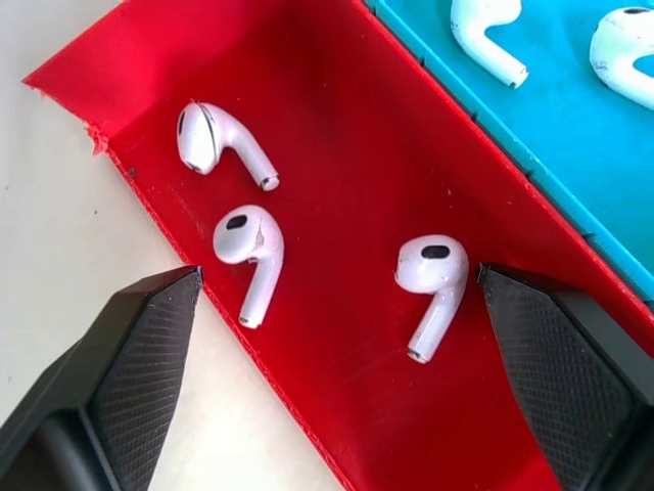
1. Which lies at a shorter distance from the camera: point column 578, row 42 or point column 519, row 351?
Point column 519, row 351.
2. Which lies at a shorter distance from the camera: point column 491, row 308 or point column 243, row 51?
Point column 491, row 308.
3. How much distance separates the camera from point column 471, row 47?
Roughly 12.7 centimeters.
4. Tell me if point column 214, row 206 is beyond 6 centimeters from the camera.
Yes.
